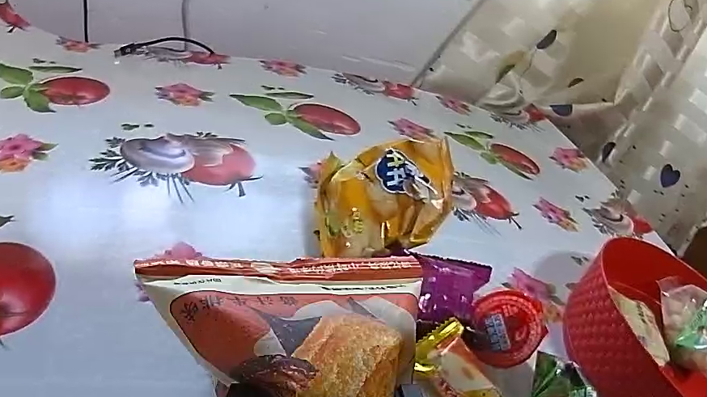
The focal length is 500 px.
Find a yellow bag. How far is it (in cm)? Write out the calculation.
Location: (387, 195)
Opposite edges: (313, 212), (453, 184)
Apparent size = sqrt((453 - 313)^2 + (212 - 184)^2) = 143 px
True size ≈ 9.1 cm
Distance = focal length * true size / apparent size = 500 * 9.1 / 143 = 31.8 cm
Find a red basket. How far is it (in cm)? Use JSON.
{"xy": [630, 369], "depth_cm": 24.4}
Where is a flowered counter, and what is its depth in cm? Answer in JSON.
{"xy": [79, 214], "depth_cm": 27.0}
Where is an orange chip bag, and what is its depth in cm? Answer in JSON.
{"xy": [315, 378], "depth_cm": 10.4}
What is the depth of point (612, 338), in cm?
25.9
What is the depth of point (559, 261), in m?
0.396
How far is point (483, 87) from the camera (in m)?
0.670
